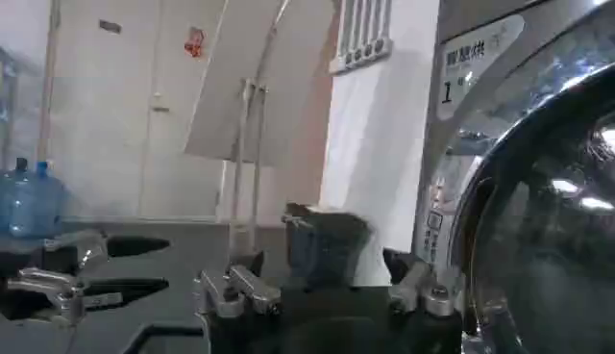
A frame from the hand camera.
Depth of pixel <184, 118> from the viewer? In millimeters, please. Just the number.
3084
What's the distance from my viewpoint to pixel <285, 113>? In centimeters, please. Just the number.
165.7
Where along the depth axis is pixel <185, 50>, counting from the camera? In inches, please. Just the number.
119.7
